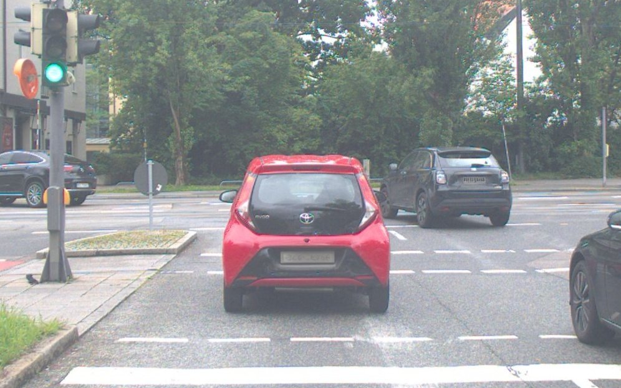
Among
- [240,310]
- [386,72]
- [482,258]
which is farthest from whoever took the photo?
[386,72]

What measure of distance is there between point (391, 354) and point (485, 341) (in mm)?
870

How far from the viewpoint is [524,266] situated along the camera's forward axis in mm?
13540

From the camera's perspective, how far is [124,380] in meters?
6.68

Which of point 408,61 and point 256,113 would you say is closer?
point 408,61

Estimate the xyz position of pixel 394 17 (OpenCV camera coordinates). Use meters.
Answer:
(3.62, -7.17, 42.73)

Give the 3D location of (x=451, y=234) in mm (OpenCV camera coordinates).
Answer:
(2536, 695, 18088)

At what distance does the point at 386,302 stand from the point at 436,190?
9.99m

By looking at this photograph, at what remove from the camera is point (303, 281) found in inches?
358

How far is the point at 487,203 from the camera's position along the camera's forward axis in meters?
19.1

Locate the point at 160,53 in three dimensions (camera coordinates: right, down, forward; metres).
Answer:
(-6.12, -5.47, 40.92)

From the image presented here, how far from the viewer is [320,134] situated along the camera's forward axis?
50.6 meters

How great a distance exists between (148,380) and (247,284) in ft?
8.03

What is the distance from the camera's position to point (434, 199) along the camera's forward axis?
1908 centimetres

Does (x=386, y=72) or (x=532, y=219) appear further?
(x=386, y=72)

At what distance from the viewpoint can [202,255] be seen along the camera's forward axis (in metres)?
15.1

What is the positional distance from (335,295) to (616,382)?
3.23 meters

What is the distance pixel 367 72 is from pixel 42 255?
3719 cm

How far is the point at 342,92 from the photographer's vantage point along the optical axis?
49.9m

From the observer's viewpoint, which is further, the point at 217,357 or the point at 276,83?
the point at 276,83

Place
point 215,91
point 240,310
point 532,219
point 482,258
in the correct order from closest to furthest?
1. point 240,310
2. point 482,258
3. point 532,219
4. point 215,91

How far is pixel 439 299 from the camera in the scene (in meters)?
10.7

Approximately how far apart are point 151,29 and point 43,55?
22757mm
